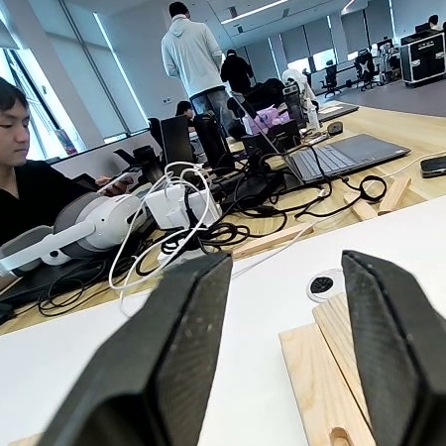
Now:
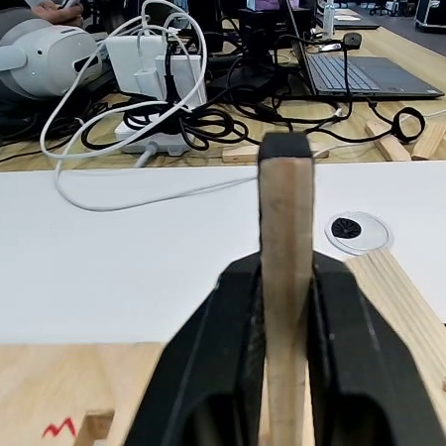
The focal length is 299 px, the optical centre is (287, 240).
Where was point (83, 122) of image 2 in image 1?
[137, 257]
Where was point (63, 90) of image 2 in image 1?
[121, 239]
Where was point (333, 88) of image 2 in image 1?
[316, 175]
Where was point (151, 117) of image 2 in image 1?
[179, 241]
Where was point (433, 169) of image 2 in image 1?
[394, 219]
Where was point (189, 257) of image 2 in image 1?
hidden
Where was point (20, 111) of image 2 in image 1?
[94, 262]
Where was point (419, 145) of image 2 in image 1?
[384, 201]
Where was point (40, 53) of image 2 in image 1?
[103, 220]
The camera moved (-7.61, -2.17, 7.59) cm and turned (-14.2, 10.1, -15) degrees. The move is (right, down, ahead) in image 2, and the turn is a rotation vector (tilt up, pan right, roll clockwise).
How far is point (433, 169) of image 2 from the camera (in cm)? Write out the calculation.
In image 1: (394, 219)
Lens distortion: small
Without the rotation = (394, 219) rotated by (14.2, -10.1, 15) degrees = (352, 167)
Parallax in x = 352 - 433 = -81 px
Pixels from centre = 352 - 287 = 65 px
Depth = (focal length * move right - pixels from centre * move ahead) / parallax = (299 * (-7.61) - 65 * 7.59) / (-81) = (-2275.39 - 493.35) / (-81) = -2768.74 / (-81) = 34.2 cm
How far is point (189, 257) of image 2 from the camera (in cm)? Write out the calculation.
In image 1: hidden, so can't triangulate
Estimated depth: about 23.4 cm
